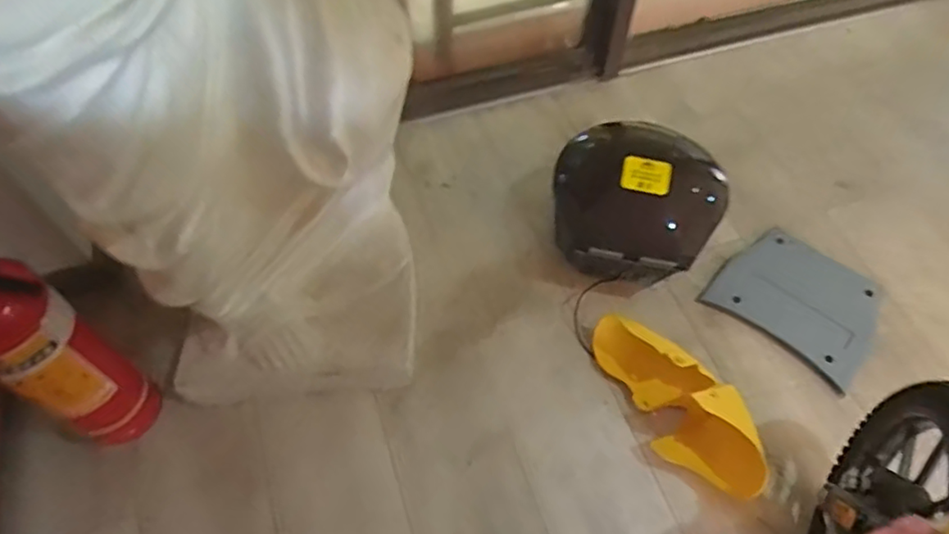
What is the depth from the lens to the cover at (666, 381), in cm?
100.6
